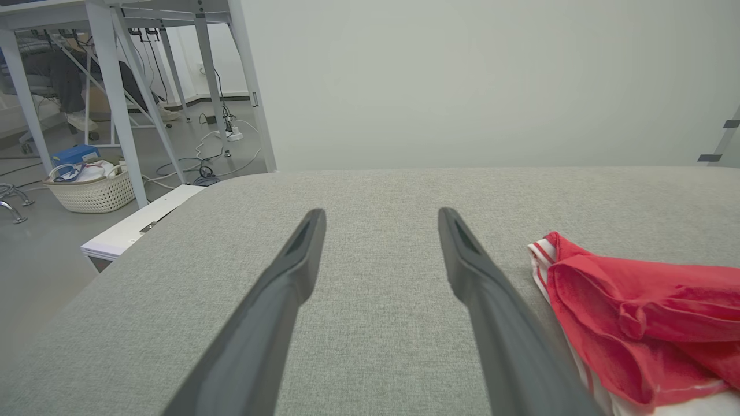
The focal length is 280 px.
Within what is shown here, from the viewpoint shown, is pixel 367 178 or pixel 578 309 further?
pixel 367 178

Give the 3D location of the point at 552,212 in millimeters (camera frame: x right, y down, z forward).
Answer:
(227, 19, 344)

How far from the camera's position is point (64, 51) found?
1.656 metres

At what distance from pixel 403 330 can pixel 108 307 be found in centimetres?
28.9

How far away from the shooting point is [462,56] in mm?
613

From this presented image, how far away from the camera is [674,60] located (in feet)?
1.901

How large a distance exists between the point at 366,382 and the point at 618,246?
0.291m

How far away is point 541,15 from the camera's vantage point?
22.10 inches

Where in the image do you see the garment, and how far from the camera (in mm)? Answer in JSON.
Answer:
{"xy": [636, 312], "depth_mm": 175}

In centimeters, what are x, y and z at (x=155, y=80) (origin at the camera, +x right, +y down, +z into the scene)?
(-167.6, -91.8, 214.7)

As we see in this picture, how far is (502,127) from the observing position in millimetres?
686

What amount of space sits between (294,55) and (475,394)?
0.688 meters

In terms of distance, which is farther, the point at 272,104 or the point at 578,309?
the point at 272,104

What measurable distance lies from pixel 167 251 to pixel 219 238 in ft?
0.209

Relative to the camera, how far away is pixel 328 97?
0.683 metres

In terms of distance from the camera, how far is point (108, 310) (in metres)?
0.264

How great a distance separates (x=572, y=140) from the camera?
688mm

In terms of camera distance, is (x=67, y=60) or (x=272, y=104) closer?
(x=272, y=104)
